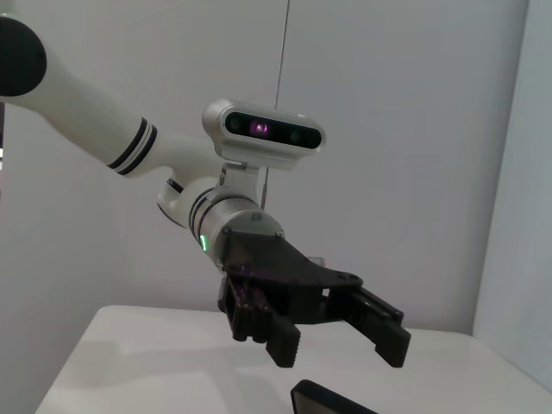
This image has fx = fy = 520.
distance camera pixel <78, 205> Estimated at 752 mm.
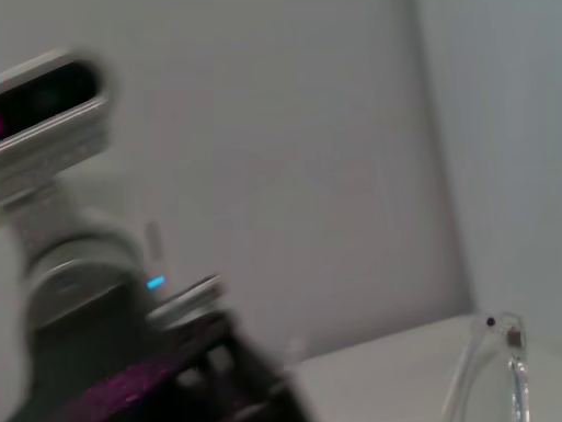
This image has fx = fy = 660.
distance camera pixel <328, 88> Estimated at 760 mm.
